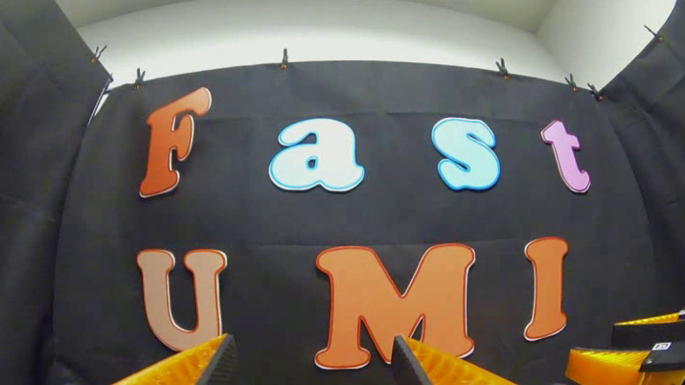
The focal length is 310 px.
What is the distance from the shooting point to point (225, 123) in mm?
783

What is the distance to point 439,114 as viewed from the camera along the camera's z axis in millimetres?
787

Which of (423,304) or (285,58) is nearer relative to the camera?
(423,304)

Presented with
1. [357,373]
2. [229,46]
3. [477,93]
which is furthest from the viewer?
[229,46]

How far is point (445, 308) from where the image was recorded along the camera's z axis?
574 millimetres

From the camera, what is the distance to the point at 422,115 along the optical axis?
78.7cm

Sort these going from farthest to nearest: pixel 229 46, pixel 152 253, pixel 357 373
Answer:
pixel 229 46 → pixel 152 253 → pixel 357 373

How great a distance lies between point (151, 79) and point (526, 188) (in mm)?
1265

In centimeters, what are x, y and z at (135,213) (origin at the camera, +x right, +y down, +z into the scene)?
(-55.5, 5.7, 68.9)

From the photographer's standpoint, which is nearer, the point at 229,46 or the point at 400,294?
the point at 400,294

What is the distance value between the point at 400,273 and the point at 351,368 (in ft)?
0.82

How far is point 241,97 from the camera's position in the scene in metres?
0.82

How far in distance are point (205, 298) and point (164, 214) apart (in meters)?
0.27

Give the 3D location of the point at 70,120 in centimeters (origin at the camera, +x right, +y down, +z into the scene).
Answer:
(-86.7, -28.6, 67.3)

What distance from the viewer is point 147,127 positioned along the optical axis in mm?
801

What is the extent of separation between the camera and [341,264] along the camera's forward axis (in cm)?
61.5

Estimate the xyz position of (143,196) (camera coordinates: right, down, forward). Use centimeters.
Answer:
(-53.3, 0.7, 70.0)

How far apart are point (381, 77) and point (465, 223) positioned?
0.53 metres

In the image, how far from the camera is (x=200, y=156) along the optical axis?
739 mm

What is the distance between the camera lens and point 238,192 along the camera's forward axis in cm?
69.2

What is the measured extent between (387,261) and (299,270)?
0.18m

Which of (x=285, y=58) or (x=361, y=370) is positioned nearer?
(x=361, y=370)

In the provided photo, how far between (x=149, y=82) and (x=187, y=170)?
0.51 metres
